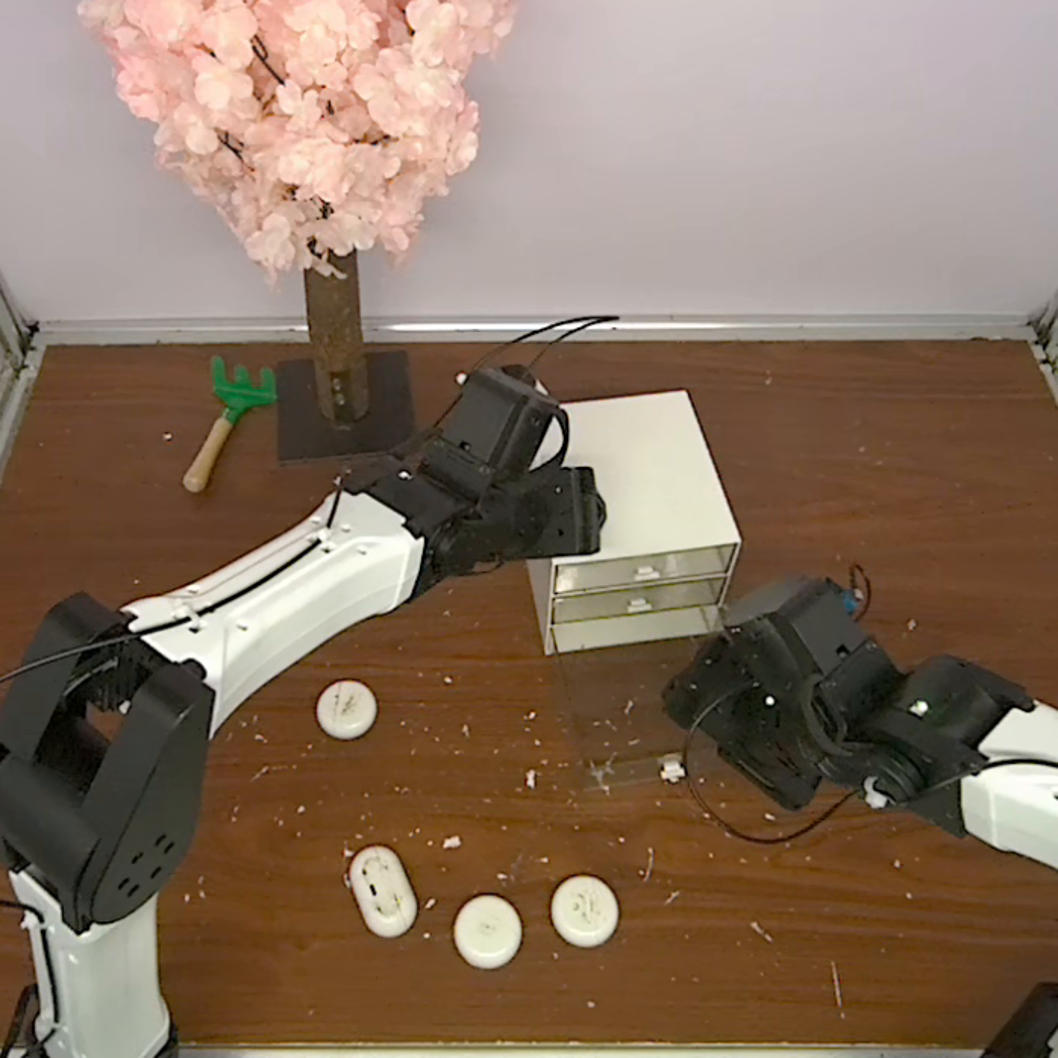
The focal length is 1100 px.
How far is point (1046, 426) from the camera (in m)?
1.163
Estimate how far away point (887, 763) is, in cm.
57.4
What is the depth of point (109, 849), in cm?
47.9
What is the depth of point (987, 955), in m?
0.834
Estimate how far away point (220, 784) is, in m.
0.909
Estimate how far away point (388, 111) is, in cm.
72.1
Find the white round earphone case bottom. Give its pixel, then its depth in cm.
(488, 929), 81.2 cm
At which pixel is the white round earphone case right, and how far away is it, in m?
(585, 904), 0.820 m
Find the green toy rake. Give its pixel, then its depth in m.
(237, 394), 1.186 m
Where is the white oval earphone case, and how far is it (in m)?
(385, 890), 0.830 m
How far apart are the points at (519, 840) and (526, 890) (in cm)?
4.2
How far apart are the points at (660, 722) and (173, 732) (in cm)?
56.2
